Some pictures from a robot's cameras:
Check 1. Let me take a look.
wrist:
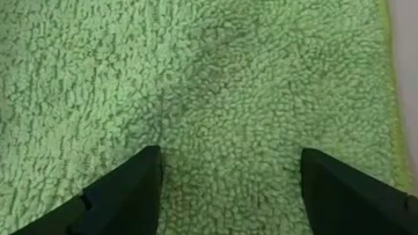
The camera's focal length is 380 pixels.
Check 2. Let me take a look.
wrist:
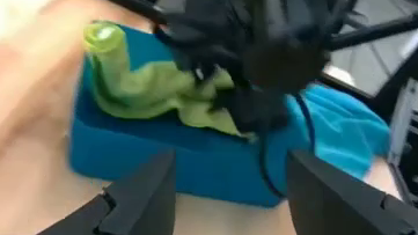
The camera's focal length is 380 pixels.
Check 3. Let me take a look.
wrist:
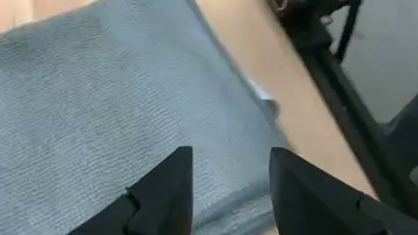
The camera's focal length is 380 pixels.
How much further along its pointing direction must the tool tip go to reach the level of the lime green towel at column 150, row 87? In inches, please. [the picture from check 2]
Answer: 9.7 inches
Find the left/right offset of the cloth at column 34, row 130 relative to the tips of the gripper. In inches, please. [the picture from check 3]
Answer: left by 3.5 inches
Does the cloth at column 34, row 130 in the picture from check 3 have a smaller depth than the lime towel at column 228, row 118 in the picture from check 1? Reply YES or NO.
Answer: NO
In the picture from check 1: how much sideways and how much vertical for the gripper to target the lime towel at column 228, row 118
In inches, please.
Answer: left by 0.0 inches, up by 0.4 inches
